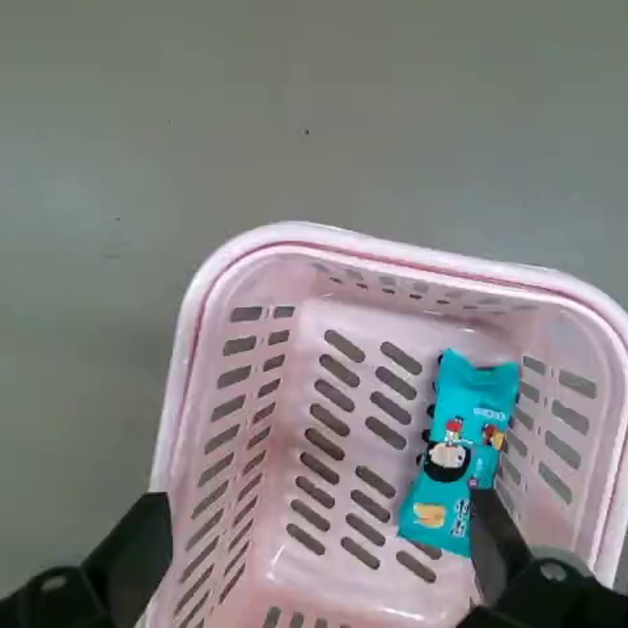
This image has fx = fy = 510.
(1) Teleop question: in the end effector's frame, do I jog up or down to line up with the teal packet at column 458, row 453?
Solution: Down.
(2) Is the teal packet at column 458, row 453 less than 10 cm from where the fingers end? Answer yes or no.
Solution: No.
